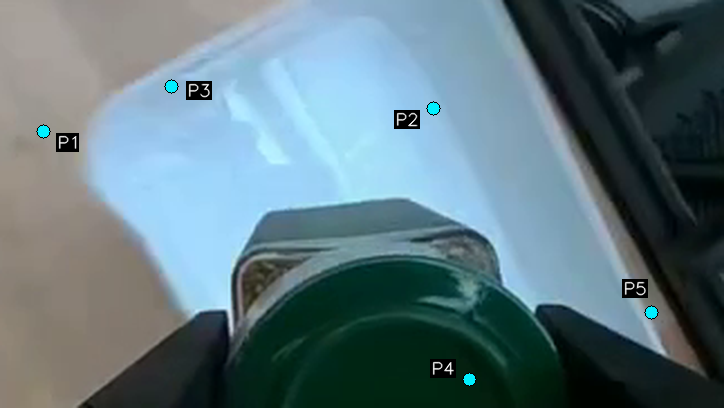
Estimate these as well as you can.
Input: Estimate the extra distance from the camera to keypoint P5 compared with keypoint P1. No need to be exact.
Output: 6 cm
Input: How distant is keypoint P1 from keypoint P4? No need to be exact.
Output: 25 cm
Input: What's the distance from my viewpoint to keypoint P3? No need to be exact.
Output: 29 cm
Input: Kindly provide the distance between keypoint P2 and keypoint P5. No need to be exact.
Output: 14 cm
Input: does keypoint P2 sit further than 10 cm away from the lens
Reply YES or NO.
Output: YES
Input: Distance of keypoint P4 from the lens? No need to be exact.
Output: 8 cm
